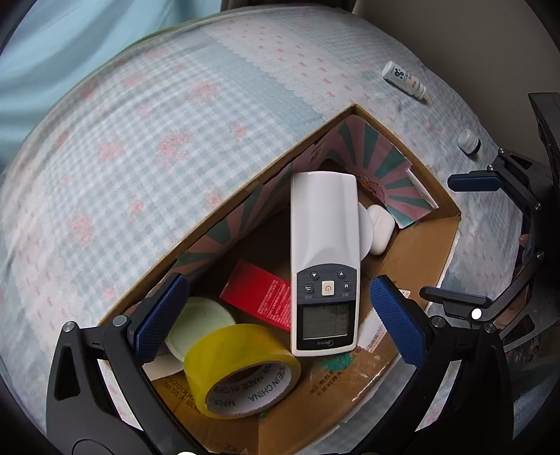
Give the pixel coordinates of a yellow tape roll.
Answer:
[241, 367]

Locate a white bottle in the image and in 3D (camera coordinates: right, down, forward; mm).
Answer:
(404, 78), at (271, -298, 342)

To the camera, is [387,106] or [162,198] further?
[387,106]

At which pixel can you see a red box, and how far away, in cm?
(259, 295), 18.4 cm

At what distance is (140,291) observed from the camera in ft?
0.37

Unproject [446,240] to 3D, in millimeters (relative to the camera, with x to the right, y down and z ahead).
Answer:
(164, 25, 165)

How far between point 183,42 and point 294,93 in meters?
0.29

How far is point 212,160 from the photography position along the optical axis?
251 mm

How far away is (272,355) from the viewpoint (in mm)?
133

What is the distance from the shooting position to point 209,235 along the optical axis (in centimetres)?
14.4

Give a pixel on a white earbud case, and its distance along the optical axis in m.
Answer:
(379,224), 0.233 m

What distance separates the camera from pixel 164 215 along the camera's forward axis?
0.734 feet

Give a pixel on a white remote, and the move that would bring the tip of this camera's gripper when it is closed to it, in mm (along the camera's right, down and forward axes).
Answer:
(323, 259), offset (34, -1, 33)

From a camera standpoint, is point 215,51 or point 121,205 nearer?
point 121,205

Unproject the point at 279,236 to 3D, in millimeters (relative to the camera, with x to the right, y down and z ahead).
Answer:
(0, 22, 232)

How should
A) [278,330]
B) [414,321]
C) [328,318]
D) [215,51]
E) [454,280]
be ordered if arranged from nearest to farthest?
[414,321], [328,318], [278,330], [454,280], [215,51]

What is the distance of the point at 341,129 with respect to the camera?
0.21 m

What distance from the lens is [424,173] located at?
0.17 metres

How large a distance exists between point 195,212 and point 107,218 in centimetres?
12.7

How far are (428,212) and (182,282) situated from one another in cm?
23.9

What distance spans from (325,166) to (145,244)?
0.772ft

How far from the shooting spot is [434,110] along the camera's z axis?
37.3 centimetres

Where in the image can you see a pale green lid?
(196, 325)
